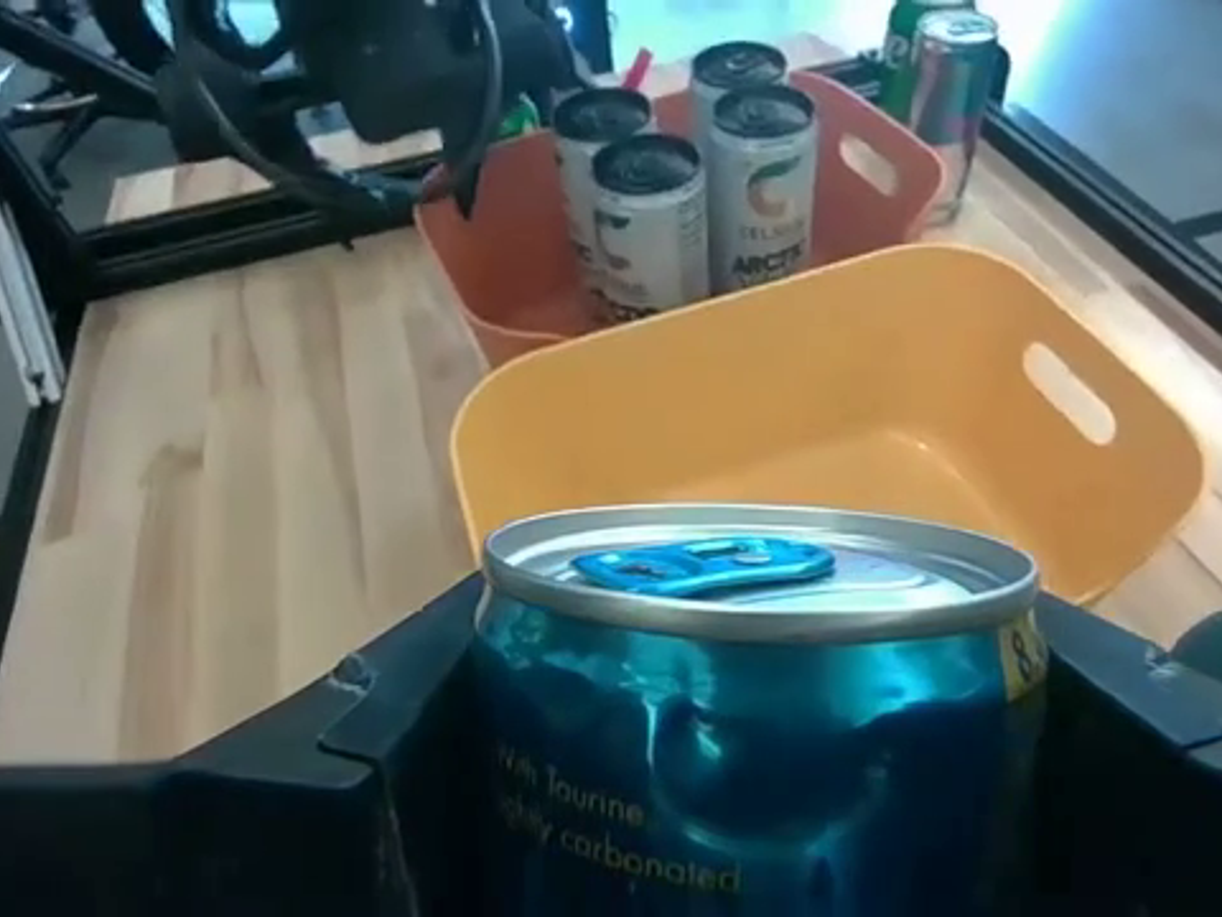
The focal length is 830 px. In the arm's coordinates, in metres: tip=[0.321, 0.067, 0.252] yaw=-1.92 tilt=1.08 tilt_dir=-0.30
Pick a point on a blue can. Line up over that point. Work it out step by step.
Blue can: pixel (749, 739)
Where the gripper would land: below the image
Error right in the image ≈ 0.000 m
Error up in the image ≈ -0.032 m (as if seen from straight overhead; perspective puts the point's pixel above the landing spot)
Image right, in the arm's axes = (cos(yaw), sin(yaw)) = (cos(-1.92), sin(-1.92)) = (-0.342, -0.940)
Image up, in the arm's axes = (-sin(yaw), cos(yaw)) = (0.940, -0.342)
Move = error right × image right + error up × image up = 0.000 × (-0.342, -0.940) + (-0.032) × (0.940, -0.342) = (-0.030, 0.011) m
New position = tip + move = (0.321, 0.067) + (-0.030, 0.011) = (0.291, 0.078) m
Length of the move = √((-0.030)² + 0.011²) = 0.032 m
Lined up before moving (within 0.02 m)? 0.032 ≥ 0.02, so no
